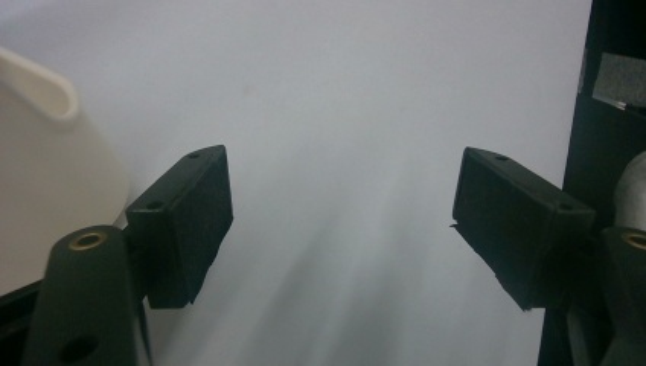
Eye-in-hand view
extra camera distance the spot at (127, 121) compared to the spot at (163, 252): 9.9 centimetres
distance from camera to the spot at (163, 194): 7.7 centimetres
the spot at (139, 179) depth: 15.3 centimetres
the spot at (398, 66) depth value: 20.3 centimetres
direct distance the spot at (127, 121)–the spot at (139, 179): 4.0 centimetres
